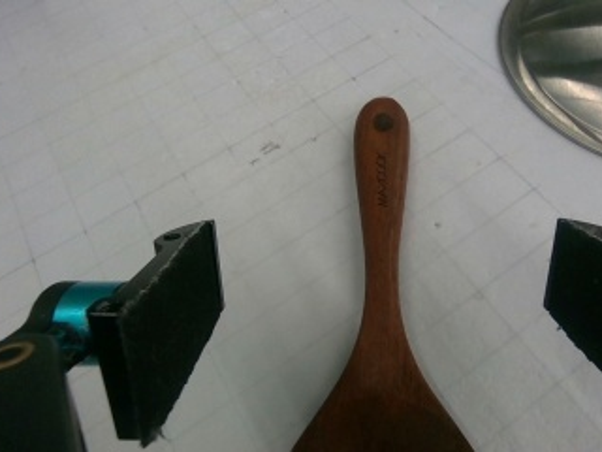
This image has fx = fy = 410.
Looking through the camera, the spot at pixel [104, 136] is about 21 centimeters away.
The distance between the camera and the spot at pixel [426, 400] comes out to 13 centimeters.
The estimated depth of the spot at pixel [544, 360] from the camera is 13 centimeters.
The distance from the camera to the spot at pixel [343, 106] is 20 centimeters.
Checking the spot at pixel [34, 113] against the spot at pixel [369, 145], the one with less depth is the spot at pixel [369, 145].
The spot at pixel [10, 177] appears at a camera distance of 21 centimeters.
The direct distance between the spot at pixel [426, 400] and the spot at pixel [369, 145] works out to 10 centimeters.
